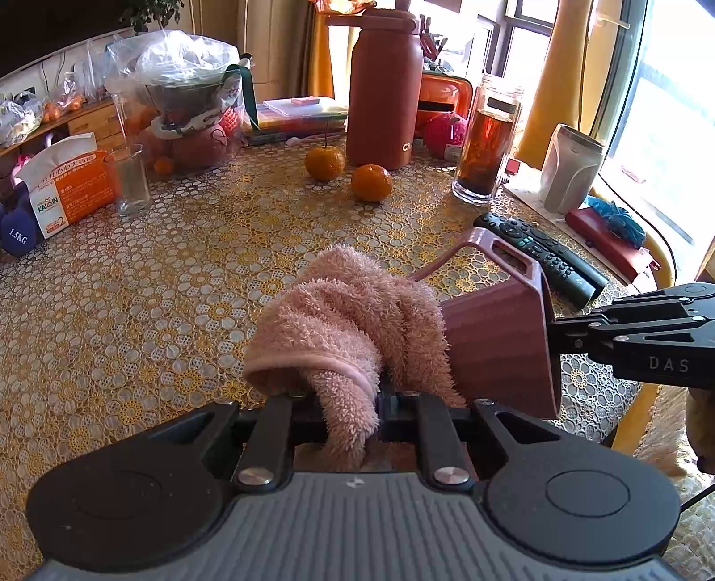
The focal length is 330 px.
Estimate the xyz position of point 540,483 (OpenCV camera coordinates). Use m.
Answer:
(0.038, 0.037, 0.052)

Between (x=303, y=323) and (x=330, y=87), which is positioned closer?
(x=303, y=323)

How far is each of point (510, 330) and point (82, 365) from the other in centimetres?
30.0

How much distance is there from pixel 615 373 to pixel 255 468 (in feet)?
0.52

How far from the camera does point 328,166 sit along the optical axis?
419mm

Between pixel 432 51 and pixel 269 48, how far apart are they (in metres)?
1.36

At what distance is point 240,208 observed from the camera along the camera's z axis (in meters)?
0.37

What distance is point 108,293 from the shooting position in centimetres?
25.7

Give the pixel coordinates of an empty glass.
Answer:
(130, 179)

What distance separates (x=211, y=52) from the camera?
37.0cm

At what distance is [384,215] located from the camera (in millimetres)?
388

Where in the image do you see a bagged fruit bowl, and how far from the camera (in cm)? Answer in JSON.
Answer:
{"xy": [188, 112], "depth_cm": 37.9}

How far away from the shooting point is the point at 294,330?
124 mm

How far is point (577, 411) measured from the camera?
219 mm

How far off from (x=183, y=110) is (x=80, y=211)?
0.20m

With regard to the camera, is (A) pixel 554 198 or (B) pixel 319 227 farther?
(A) pixel 554 198

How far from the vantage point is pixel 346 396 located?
10.3 cm

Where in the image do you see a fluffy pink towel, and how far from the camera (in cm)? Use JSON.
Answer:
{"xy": [344, 322], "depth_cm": 13.1}

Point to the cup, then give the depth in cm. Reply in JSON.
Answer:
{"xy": [496, 344], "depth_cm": 14.7}

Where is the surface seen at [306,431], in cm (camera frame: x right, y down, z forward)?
(-1.4, 3.9, 9.2)

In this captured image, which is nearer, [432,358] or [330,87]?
[432,358]

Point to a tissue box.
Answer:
(63, 188)
